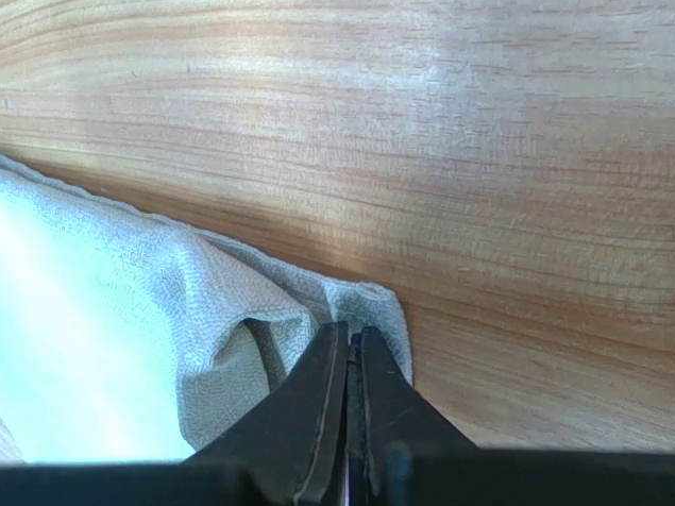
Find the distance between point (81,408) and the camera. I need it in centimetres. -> Around 24.2 centimetres
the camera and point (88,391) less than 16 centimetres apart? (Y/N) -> N
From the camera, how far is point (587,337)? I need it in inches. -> Around 4.5 inches
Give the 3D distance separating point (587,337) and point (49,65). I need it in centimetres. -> Around 17.0 centimetres
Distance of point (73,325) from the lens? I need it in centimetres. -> Around 21.8 centimetres
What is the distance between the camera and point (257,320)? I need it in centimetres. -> Around 16.7 centimetres
